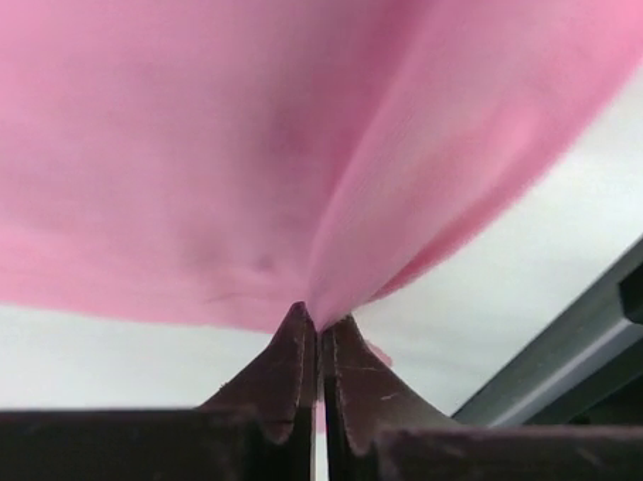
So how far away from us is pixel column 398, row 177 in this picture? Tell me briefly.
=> About 12.6 cm from the camera.
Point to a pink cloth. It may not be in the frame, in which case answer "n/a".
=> column 283, row 116
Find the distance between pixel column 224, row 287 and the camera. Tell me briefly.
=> I'd say 18.0 cm.
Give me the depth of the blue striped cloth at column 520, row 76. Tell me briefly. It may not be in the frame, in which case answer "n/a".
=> n/a
